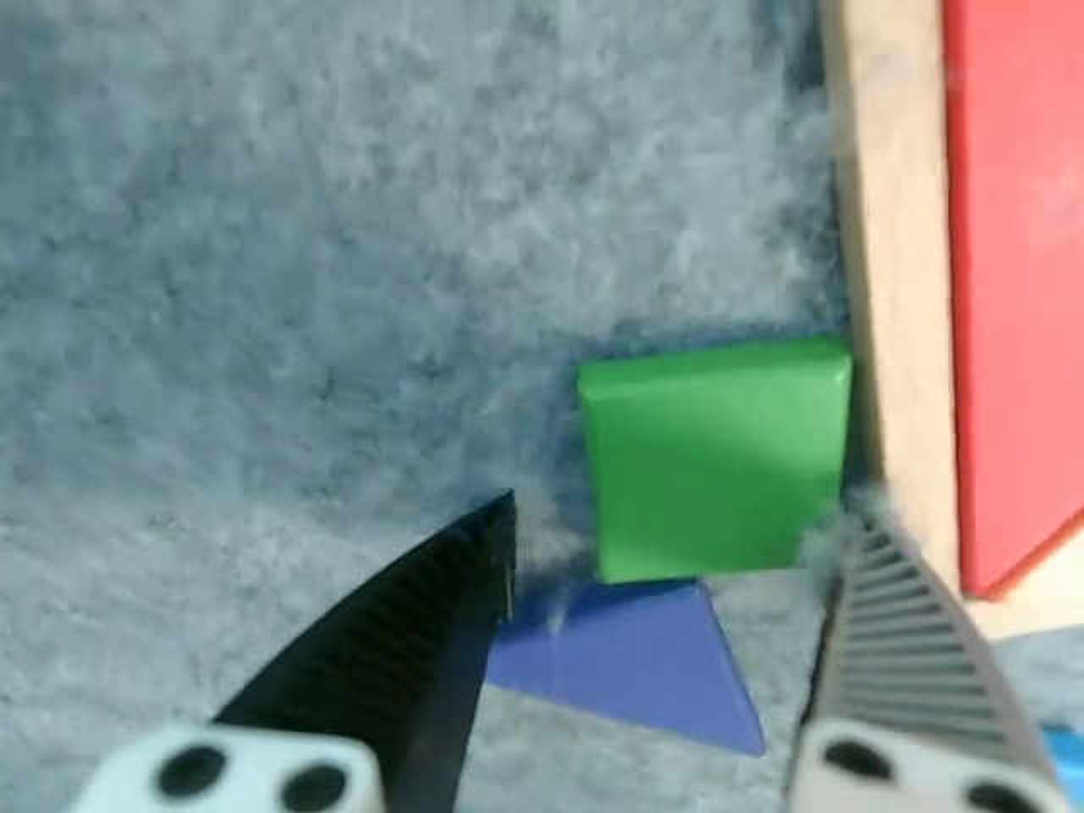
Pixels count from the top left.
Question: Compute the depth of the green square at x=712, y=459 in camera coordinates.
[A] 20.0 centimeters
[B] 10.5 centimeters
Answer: [B] 10.5 centimeters

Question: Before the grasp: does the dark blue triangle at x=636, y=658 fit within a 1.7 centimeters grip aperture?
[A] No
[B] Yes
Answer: [A] No

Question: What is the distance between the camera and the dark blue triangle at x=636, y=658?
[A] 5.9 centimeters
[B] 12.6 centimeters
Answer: [B] 12.6 centimeters

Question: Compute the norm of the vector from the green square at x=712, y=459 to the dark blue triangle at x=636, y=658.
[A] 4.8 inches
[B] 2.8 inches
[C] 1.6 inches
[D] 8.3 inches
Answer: [C] 1.6 inches

